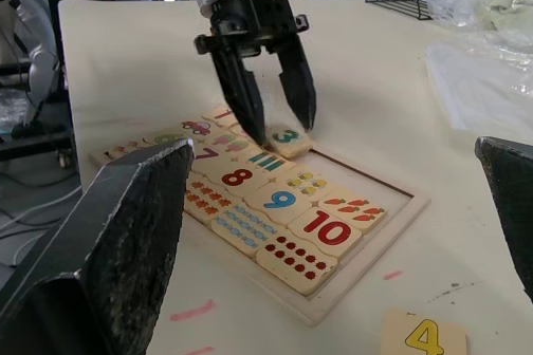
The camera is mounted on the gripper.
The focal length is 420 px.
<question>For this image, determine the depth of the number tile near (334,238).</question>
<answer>~0.230 m</answer>
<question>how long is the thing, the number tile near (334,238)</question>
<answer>~0.036 m</answer>
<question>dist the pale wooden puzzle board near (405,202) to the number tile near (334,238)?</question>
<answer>~0.067 m</answer>
